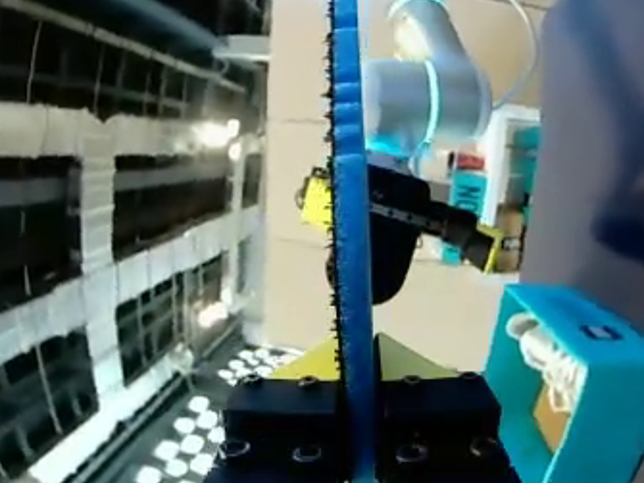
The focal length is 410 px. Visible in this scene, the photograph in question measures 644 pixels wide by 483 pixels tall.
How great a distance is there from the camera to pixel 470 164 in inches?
67.03

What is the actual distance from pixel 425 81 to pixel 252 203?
24.796ft

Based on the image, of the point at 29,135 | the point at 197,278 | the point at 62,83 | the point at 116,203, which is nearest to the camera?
the point at 29,135

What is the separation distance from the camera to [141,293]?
5753mm

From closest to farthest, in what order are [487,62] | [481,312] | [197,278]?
[487,62]
[481,312]
[197,278]

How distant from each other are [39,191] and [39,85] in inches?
48.44

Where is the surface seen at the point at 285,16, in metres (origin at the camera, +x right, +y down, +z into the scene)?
(-0.226, -1.226, 1.993)

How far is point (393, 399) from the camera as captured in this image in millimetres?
80

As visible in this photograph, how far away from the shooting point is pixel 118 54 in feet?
15.053

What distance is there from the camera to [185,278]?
686.3 centimetres

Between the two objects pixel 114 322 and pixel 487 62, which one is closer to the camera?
pixel 487 62

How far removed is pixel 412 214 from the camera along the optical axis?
0.979ft

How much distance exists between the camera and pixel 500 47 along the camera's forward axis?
1855 millimetres

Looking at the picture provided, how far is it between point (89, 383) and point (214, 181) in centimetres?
409.4

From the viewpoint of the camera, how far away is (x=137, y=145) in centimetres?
515.8

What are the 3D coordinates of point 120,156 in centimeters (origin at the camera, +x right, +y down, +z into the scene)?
(-275.1, -104.1, 493.4)

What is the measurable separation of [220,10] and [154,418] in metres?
7.189

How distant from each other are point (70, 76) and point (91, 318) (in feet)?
10.105

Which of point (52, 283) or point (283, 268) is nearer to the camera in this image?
point (283, 268)

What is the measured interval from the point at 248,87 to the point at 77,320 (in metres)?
5.076

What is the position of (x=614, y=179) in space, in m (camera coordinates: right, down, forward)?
(0.467, -0.084, 0.526)

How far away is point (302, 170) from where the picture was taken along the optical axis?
239.2 cm

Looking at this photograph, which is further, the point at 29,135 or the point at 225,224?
the point at 225,224
